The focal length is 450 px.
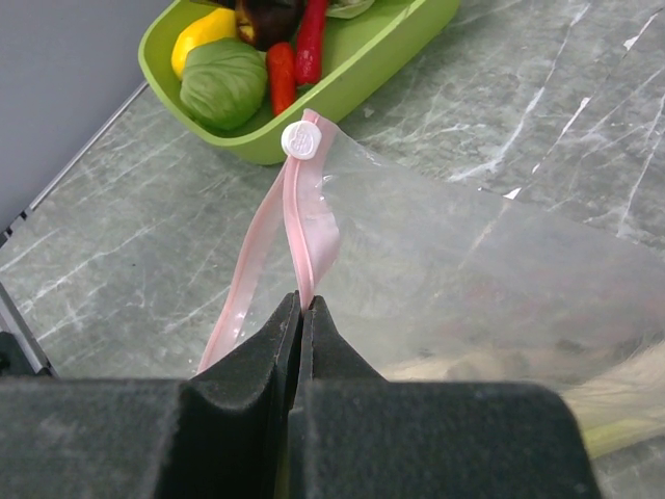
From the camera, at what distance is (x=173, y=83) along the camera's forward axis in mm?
541

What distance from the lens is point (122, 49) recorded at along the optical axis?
25.02 inches

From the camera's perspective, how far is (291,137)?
0.598ft

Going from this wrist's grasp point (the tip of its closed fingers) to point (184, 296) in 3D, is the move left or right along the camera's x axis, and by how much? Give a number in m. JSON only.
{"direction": "left", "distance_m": 0.146}

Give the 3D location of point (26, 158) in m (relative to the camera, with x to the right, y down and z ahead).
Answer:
(-0.432, -0.128, 0.620)

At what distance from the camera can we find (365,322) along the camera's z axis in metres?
0.400

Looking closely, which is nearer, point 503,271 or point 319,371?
point 319,371

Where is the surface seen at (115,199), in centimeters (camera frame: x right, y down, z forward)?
(-27.3, -6.3, 55.8)

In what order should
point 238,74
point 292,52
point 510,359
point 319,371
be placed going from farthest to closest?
point 292,52 → point 238,74 → point 510,359 → point 319,371

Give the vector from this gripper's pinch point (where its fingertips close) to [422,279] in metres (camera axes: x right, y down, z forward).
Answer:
(0.089, 0.008, 0.254)

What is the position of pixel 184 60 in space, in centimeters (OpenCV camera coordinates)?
(-18.0, -22.9, 54.0)

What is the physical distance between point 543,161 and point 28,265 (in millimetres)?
606

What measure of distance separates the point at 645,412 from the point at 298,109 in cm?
36.0

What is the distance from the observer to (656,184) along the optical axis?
36.8 cm

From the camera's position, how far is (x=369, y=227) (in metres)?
0.437

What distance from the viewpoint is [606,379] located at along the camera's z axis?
0.330m

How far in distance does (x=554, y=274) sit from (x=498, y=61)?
23.2 centimetres

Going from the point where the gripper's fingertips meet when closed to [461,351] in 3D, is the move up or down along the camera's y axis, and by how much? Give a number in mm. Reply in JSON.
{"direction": "down", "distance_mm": 66}

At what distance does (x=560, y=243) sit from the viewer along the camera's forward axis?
37.5 centimetres

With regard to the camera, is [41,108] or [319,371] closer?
[319,371]

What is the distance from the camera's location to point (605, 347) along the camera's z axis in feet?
1.115

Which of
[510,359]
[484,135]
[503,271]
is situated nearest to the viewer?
[510,359]

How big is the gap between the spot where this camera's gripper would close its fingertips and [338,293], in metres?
0.269

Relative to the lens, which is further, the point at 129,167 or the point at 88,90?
the point at 88,90

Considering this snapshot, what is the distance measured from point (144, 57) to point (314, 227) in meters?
0.469

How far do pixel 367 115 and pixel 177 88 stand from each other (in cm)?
24.0
